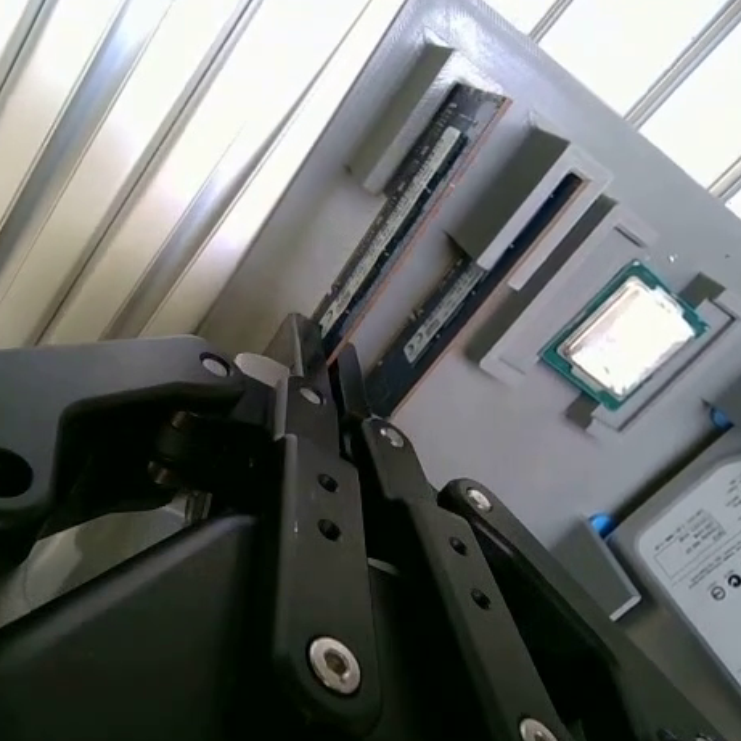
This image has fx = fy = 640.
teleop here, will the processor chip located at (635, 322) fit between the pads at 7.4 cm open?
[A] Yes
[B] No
A

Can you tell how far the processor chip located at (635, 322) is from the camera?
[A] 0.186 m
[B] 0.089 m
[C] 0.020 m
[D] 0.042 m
A

